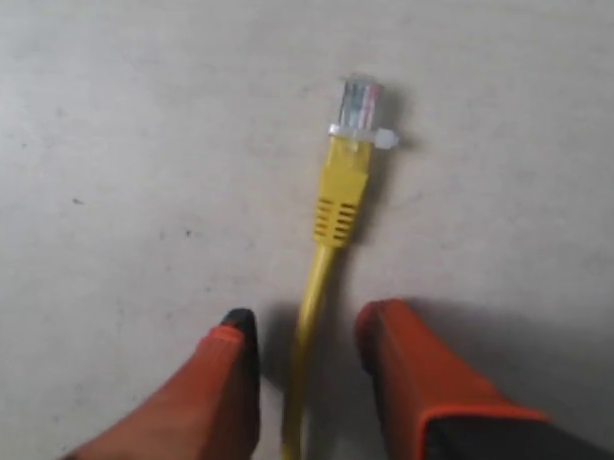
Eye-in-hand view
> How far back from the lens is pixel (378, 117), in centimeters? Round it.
11 cm.
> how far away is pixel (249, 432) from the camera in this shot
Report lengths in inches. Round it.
3 in.
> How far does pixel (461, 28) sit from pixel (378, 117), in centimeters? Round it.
3 cm.
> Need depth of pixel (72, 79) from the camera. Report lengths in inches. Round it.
5 in.
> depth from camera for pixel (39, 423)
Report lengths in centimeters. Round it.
14 cm.
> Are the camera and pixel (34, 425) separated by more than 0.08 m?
Yep.
